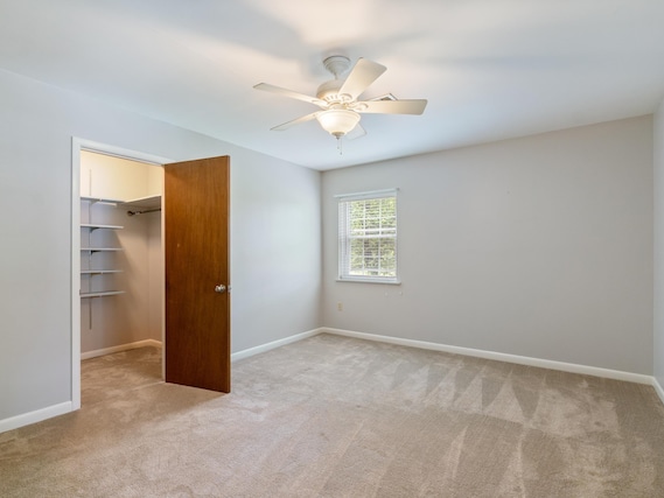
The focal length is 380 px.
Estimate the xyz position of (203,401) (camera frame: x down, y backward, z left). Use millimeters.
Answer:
(1232, -3011, 1034)

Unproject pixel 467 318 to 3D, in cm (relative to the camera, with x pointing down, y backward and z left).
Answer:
(81, -437, -157)

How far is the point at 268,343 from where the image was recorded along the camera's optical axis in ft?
15.2

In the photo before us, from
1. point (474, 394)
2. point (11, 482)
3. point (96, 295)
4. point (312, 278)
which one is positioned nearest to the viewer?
point (11, 482)

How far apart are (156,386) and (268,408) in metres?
1.19

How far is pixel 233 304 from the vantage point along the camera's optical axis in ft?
13.7

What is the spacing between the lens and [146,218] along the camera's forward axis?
4.88 metres

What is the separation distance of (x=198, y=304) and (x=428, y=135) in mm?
2832

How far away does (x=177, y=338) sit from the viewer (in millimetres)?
3480

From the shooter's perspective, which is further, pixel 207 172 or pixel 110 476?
pixel 207 172

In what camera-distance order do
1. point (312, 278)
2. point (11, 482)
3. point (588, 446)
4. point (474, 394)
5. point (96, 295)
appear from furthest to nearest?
1. point (312, 278)
2. point (96, 295)
3. point (474, 394)
4. point (588, 446)
5. point (11, 482)

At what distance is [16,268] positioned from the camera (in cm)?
257

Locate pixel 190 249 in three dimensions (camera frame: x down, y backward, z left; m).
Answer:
(0.00, -3.42, 1.29)

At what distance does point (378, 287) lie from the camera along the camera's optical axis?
16.6 feet

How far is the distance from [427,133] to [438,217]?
44.3 inches

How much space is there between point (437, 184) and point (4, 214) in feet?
13.4

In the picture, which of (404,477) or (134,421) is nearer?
(404,477)

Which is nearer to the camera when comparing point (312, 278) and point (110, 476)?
point (110, 476)

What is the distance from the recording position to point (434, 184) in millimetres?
4597

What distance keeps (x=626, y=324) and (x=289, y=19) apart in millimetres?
3835

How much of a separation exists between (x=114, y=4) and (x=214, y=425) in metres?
2.55

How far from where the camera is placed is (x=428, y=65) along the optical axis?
96.3 inches

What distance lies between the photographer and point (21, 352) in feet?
8.47
